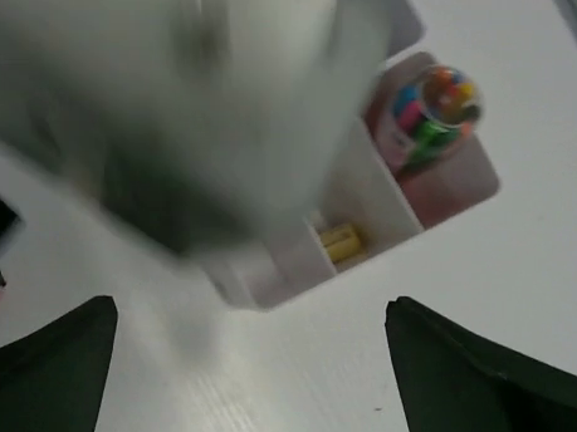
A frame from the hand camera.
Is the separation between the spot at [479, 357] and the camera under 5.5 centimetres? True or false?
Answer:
False.
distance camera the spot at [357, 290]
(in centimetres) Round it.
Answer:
39
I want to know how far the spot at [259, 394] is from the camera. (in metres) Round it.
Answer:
0.35
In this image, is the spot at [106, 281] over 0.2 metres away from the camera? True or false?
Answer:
True.
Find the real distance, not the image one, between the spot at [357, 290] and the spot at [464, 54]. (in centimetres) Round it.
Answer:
25
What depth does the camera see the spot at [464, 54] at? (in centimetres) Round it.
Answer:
47
